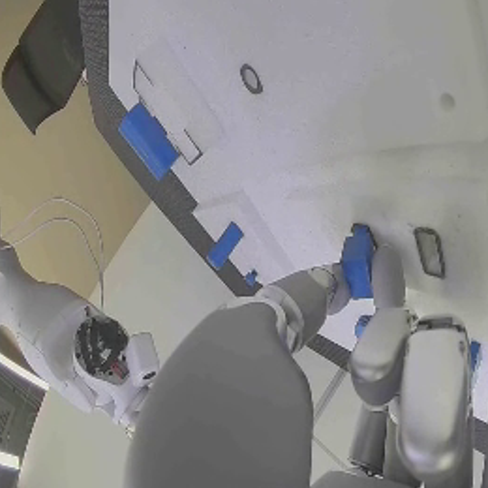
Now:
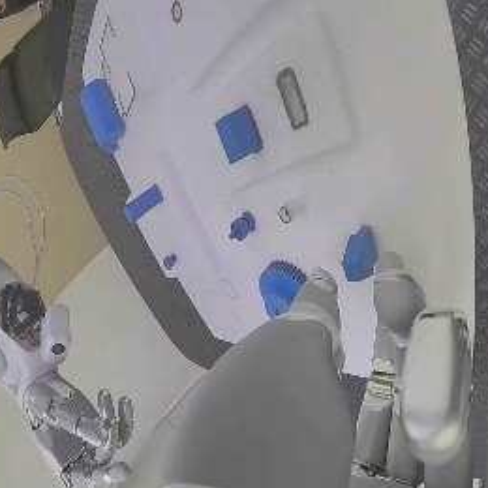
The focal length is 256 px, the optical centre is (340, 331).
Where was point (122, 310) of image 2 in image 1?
[179, 255]
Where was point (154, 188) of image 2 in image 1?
[233, 226]
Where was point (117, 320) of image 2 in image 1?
[175, 265]
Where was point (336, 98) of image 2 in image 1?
[483, 278]
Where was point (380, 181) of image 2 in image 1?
out of view
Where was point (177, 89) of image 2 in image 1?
[255, 148]
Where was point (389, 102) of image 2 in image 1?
out of view
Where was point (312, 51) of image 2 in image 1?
[468, 228]
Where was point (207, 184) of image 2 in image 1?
[301, 242]
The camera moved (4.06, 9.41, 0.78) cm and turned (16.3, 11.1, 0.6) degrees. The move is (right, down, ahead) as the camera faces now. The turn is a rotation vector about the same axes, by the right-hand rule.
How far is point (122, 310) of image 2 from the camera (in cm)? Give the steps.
Same point in image 1: (179, 255)
Lens distortion: too large to triangulate
Depth by eye ≈ 104.0 cm
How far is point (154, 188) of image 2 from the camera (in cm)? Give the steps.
Same point in image 1: (233, 226)
Lens distortion: too large to triangulate
Depth by eye ≈ 18.9 cm
